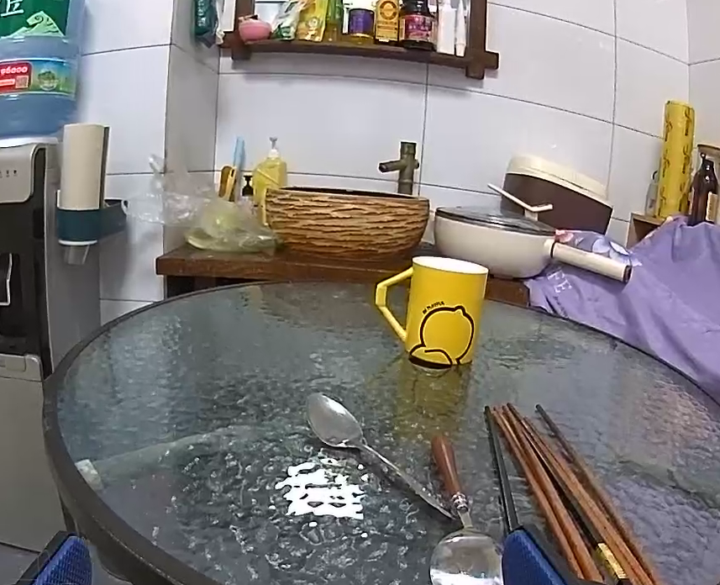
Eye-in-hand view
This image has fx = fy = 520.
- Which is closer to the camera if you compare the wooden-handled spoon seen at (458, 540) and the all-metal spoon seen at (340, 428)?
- The wooden-handled spoon
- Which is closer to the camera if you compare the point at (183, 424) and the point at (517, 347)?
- The point at (183, 424)
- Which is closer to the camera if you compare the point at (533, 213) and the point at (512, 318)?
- The point at (512, 318)
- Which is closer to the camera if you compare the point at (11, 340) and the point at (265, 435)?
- The point at (265, 435)
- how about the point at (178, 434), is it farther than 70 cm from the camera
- No
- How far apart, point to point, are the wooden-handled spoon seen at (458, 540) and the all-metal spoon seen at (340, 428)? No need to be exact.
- 14 cm
